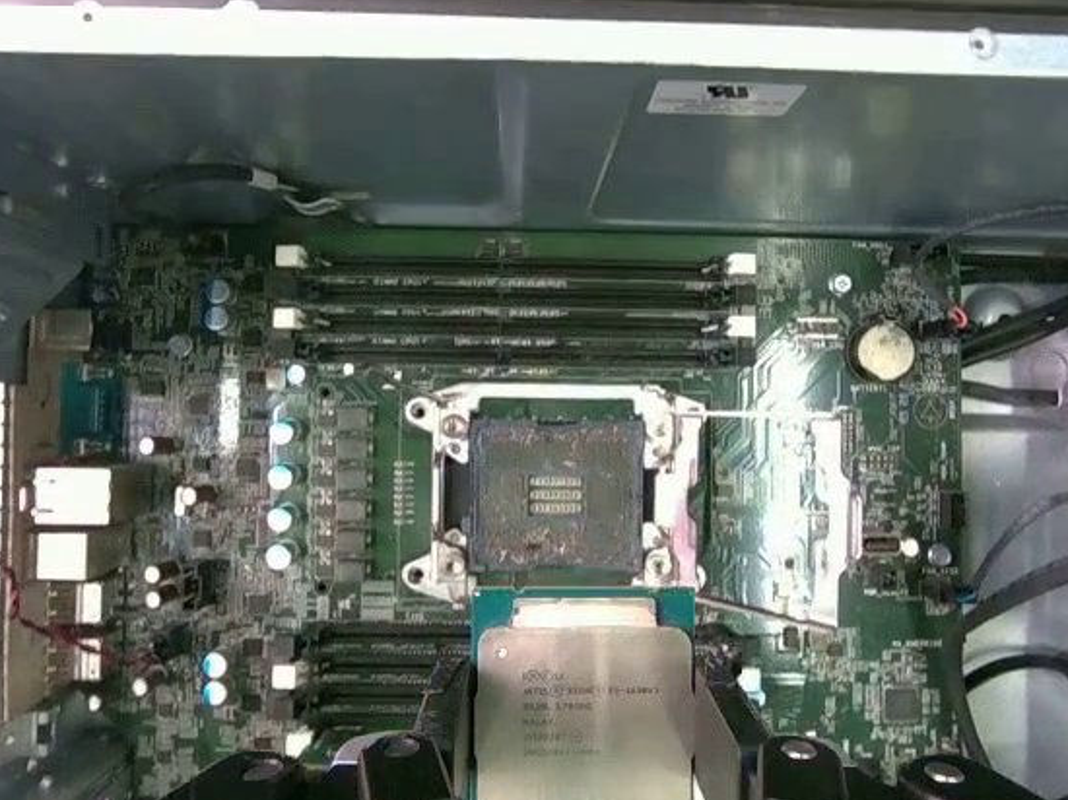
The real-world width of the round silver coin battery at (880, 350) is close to 21 mm.
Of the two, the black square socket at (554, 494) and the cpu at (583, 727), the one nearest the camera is the cpu.
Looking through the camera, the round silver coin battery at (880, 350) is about 265 mm away.
